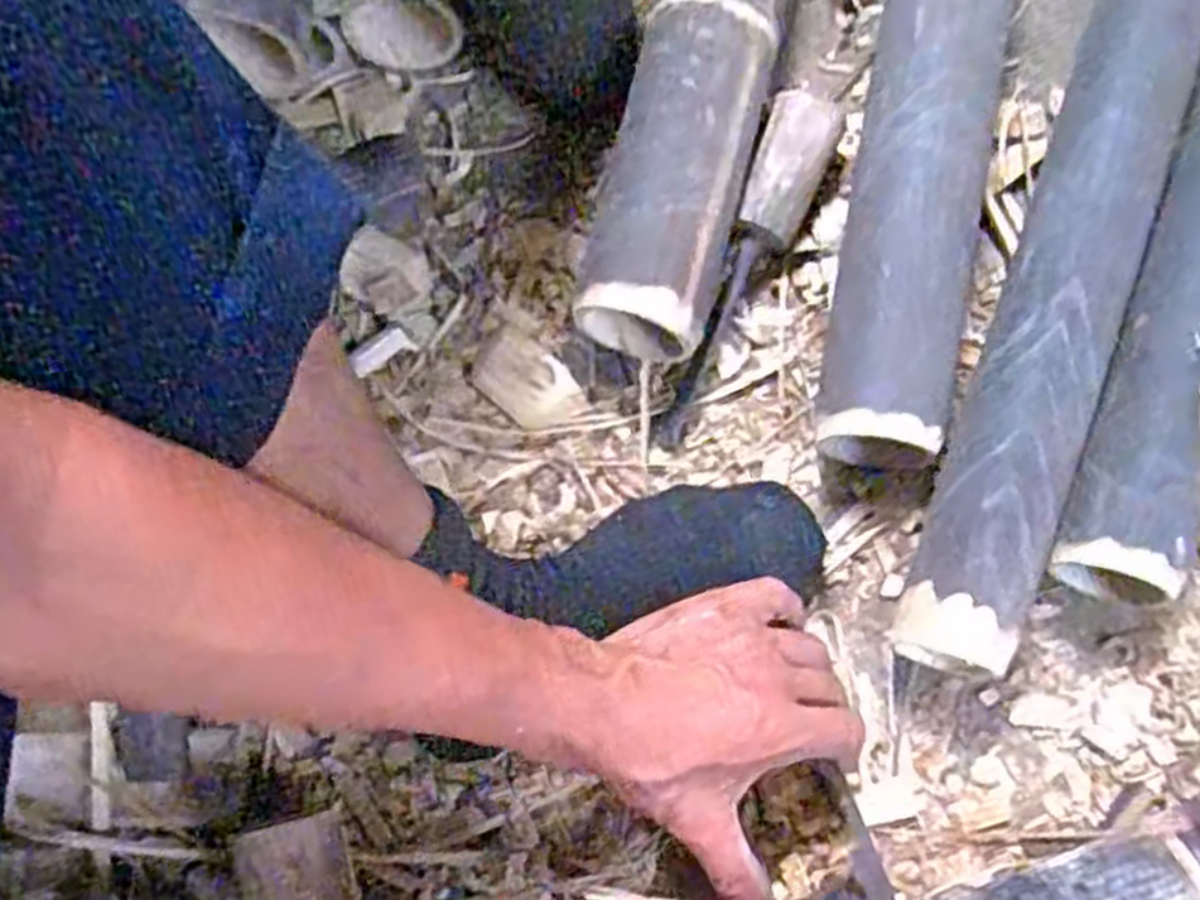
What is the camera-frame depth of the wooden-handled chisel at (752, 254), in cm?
57.6
